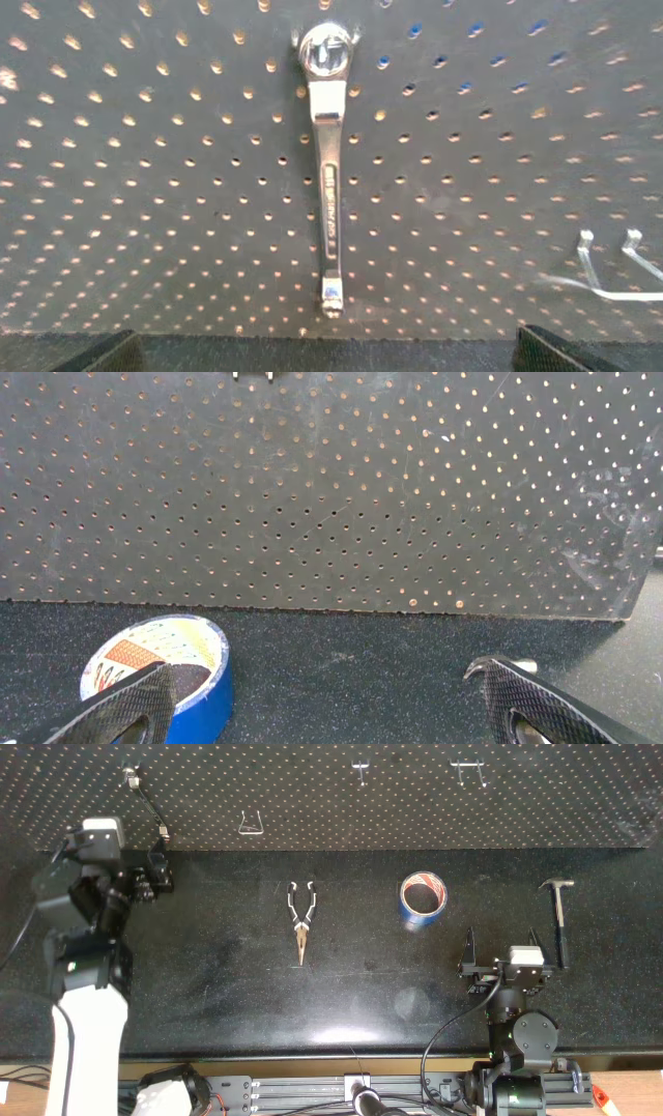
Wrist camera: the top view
Prompt: Moving forward 3.4 in along where it's aimed, does the hand stay short of the pegboard at (128, 176)? Return a boolean.
Response: true

Prompt: Which side of the fingers is the triangular hook at (616, 270) on, and how far over? I need it in inches.
Response: 7.4 in right

Prompt: How far does the arm still need to advance before the fingertips are even with the silver wrench at (327, 176)? I need it in inches.
Response: about 4.4 in

Prompt: How far across, left or right, is the pegboard at (128, 176) from the jaws? I need it in inches.
Response: 4.7 in left

Prompt: how far forward along the gripper's pointing direction is the triangular hook at (616, 270) relative to the finger tips
I need it in inches.
Response: about 5.9 in

